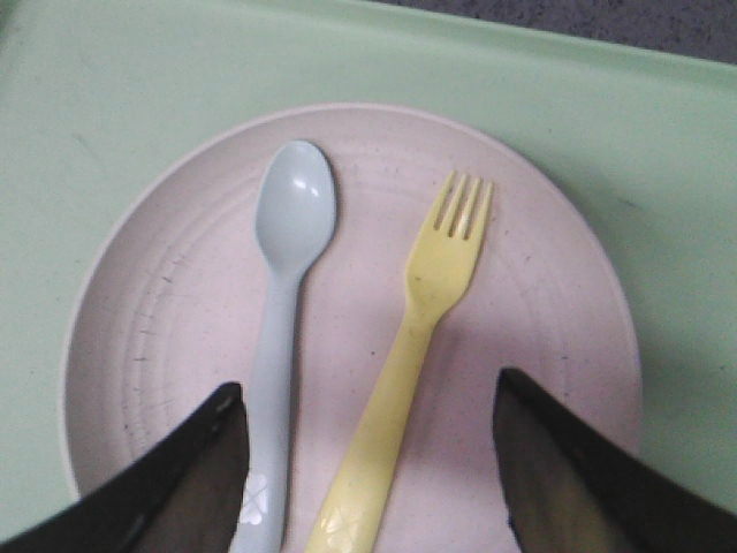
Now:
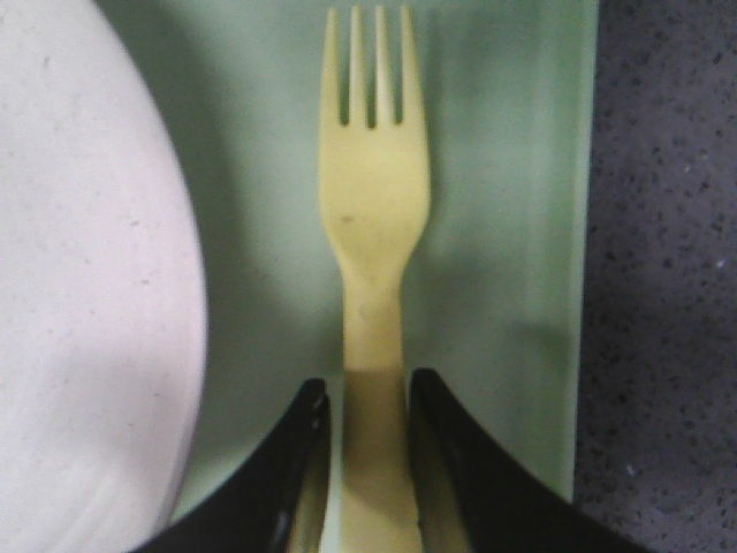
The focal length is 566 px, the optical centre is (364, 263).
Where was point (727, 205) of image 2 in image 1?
out of view
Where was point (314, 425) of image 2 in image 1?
on the gripper
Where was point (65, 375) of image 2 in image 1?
hidden
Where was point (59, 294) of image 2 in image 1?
hidden
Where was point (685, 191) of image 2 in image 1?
out of view
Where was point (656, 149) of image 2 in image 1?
out of view
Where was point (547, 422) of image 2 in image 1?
out of view
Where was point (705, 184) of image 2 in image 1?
out of view
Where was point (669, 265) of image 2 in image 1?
out of view
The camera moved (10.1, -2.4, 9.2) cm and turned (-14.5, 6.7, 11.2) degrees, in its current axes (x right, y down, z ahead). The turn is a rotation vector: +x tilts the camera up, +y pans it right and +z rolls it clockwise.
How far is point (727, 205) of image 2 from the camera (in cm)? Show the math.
Same point in image 1: out of view, so can't triangulate
Depth ≈ 14.1 cm
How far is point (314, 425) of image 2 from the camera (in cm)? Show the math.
Same point in image 1: it moves with the camera, so can't triangulate
Depth ≈ 10.2 cm
